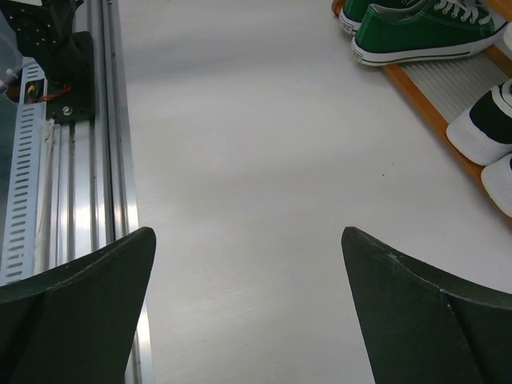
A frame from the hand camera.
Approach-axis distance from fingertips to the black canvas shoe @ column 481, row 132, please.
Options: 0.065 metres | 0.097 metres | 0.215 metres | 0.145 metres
0.215 metres
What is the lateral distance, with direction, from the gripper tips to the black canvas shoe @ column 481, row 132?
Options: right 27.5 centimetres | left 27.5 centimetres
right 27.5 centimetres
